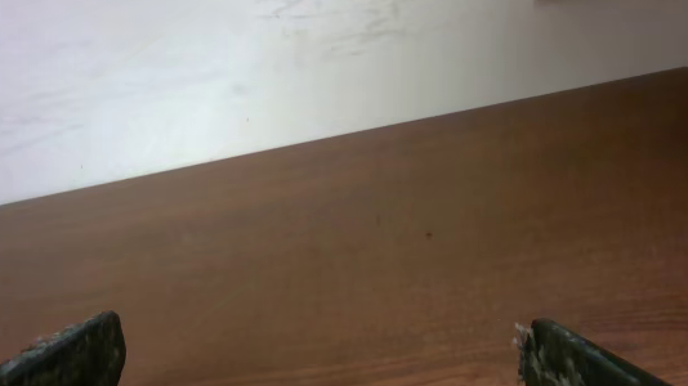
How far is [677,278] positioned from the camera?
30.6 cm

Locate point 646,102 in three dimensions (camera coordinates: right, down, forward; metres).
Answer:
(0.393, -0.119, 0.552)

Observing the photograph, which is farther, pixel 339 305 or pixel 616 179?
pixel 616 179

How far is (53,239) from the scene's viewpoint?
505mm

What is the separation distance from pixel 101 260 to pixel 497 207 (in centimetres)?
42.1

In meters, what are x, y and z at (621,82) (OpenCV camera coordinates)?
(0.406, -0.162, 0.620)

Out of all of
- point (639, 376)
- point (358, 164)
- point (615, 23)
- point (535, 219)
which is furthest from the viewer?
point (615, 23)

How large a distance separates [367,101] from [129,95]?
0.34 meters

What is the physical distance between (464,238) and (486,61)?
0.33m

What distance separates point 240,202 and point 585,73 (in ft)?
1.73

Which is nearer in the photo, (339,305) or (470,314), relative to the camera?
(470,314)

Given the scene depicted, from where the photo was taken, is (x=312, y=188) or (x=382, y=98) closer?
(x=312, y=188)

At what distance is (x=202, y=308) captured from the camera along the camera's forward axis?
1.174ft

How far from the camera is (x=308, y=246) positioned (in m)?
0.41

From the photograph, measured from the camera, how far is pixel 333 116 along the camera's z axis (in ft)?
2.01

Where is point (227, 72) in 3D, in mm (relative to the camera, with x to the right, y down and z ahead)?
(-162, -167, 568)

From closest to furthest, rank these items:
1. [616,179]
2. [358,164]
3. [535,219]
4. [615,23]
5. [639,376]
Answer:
[639,376], [535,219], [616,179], [358,164], [615,23]

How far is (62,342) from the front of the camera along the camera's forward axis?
0.239ft

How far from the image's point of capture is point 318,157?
575 millimetres

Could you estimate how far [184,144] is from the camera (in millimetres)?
612

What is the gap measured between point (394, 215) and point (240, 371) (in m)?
0.21

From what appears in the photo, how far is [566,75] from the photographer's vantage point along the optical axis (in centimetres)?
61.8

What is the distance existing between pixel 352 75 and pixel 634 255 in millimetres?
397
